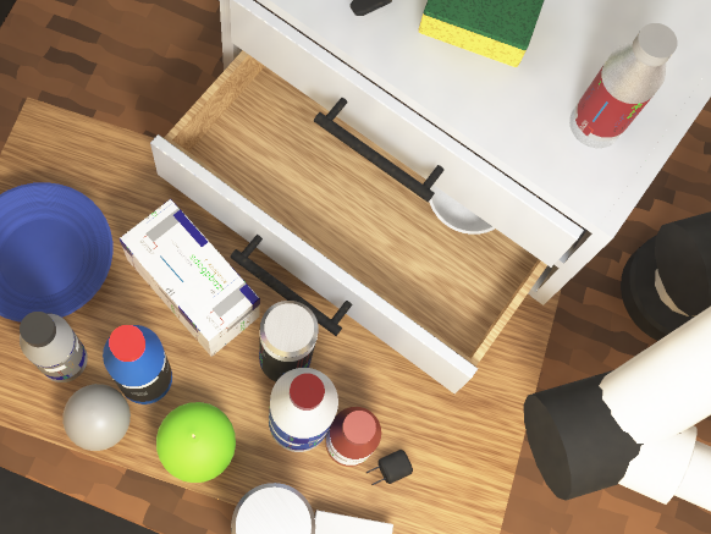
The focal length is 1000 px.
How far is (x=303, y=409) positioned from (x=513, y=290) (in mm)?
308

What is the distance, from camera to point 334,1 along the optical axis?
0.912 meters

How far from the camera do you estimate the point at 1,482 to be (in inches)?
65.13

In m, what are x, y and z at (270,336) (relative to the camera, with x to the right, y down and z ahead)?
(-0.076, 0.063, 0.899)

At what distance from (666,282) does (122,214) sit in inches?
22.16

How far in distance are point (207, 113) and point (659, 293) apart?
0.507 m

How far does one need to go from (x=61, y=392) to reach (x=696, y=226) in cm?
63.6

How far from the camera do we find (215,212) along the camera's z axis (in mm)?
1034

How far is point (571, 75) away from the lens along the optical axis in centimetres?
91.2

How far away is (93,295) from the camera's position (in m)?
1.006

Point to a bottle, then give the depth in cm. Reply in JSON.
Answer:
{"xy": [623, 87], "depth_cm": 79.4}

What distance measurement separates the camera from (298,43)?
0.915m

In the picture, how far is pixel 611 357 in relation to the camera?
1.065 m

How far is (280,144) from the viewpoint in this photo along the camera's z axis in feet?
3.549

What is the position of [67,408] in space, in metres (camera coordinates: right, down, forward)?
(-0.273, 0.135, 0.943)

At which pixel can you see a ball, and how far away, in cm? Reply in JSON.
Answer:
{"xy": [97, 417], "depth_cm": 93.2}
